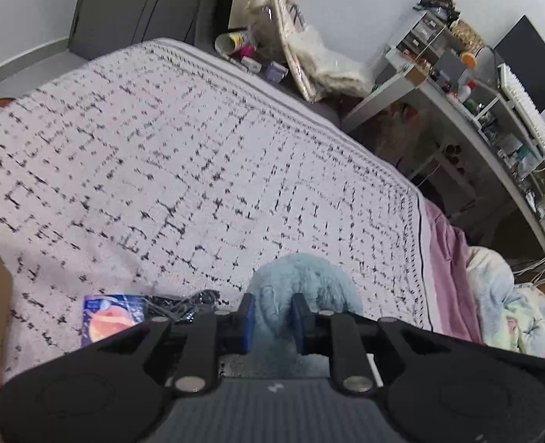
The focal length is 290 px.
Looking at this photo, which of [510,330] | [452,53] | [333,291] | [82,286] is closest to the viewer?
[333,291]

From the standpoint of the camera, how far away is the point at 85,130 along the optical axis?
276 mm

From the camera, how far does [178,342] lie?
0.086 meters

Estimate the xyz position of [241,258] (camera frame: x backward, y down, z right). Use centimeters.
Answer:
(-28.3, 3.7, -3.1)

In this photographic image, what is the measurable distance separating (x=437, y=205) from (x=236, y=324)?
118.3 cm

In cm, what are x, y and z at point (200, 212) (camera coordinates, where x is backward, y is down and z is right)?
(-29.3, -0.9, -7.5)

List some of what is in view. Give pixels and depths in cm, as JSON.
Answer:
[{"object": "light blue plush toy", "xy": [309, 283], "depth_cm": 15.6}, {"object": "colourful packet", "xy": [109, 318], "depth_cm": 17.8}, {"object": "cluttered desk", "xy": [471, 103], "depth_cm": 73.6}, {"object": "bed cover", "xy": [163, 149], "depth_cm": 31.9}]

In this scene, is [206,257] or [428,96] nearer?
[206,257]

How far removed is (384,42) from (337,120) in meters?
0.409

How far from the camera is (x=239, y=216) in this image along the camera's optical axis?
316mm

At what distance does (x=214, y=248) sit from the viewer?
0.276 m

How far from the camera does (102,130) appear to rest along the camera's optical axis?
289mm

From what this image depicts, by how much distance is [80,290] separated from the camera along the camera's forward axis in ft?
0.624

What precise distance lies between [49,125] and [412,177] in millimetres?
1027

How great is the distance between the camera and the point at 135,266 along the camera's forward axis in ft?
0.728

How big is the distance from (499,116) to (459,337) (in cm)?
87.4

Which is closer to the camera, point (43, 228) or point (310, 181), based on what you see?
point (43, 228)

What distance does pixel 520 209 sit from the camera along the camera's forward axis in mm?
602
